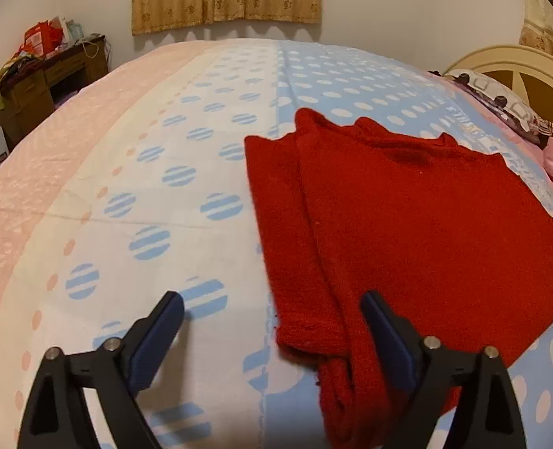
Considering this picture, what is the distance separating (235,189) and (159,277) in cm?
8.9

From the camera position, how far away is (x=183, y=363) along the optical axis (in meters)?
0.098

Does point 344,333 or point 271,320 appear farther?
point 271,320

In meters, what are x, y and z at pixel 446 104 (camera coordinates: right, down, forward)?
(0.440, -0.312, 0.447)

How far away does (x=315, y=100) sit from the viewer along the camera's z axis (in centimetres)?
31.5

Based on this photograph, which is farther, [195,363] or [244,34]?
[244,34]

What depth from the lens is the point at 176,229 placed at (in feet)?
0.504

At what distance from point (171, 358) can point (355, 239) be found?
11.7 cm

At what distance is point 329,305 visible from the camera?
3.98 inches

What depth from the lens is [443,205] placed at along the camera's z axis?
171mm

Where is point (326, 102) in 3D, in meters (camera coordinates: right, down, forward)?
(0.075, -0.180, 0.315)

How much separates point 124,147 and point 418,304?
0.300m

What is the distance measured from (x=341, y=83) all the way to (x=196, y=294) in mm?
450

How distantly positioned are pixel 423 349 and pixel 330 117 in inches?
11.11

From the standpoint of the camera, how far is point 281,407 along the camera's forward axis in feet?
0.286

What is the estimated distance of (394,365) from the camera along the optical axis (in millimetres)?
68

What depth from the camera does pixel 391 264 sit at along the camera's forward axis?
4.83 inches

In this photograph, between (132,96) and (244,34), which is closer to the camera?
(132,96)

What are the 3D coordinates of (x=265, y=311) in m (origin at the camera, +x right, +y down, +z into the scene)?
(-0.006, 0.046, 0.122)

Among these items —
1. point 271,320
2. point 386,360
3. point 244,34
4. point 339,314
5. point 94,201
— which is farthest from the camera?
point 244,34

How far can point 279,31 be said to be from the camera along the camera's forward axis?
4.676 ft

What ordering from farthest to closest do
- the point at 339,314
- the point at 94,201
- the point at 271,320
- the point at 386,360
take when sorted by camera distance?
the point at 94,201 > the point at 271,320 > the point at 339,314 > the point at 386,360

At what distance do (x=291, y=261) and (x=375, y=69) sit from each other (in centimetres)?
70.8
